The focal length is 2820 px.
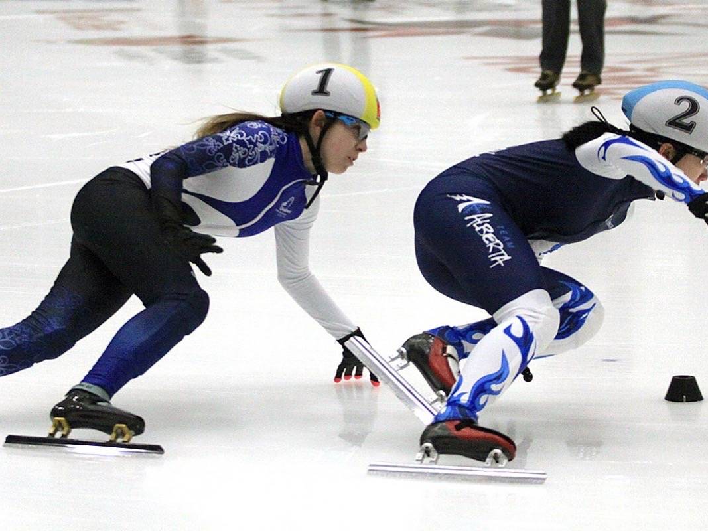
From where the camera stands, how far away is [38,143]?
16166 millimetres

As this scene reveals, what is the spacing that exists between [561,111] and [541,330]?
456 inches

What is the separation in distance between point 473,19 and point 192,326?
23870 mm

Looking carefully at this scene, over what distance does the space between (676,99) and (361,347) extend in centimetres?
119

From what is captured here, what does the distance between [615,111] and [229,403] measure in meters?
10.4

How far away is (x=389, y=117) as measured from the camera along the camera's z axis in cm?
1784

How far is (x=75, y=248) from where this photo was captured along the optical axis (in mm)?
7189

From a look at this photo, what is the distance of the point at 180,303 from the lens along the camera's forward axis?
6706 mm

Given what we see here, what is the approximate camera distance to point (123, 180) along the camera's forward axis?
23.1ft

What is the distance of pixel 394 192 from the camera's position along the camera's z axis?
13384 mm

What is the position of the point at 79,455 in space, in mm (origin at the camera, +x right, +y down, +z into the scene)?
(-634, 439, 6525)

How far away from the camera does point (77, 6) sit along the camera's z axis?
3474 cm

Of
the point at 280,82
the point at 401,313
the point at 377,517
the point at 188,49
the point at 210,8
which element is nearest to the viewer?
the point at 377,517

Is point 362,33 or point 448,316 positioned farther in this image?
point 362,33

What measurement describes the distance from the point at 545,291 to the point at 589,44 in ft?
40.0

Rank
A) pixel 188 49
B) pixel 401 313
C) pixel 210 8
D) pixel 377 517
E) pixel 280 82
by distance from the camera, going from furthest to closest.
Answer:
pixel 210 8 > pixel 188 49 > pixel 280 82 > pixel 401 313 > pixel 377 517

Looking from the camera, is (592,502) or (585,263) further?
(585,263)

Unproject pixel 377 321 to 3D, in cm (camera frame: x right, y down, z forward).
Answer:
(8, 18, 921)

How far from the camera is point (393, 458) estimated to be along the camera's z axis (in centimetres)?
660

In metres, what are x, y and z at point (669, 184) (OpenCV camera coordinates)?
(0.70, -0.18, 6.28)

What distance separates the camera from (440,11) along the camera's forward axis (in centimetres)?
3247

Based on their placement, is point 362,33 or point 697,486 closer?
point 697,486

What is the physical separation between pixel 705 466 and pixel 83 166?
870 cm
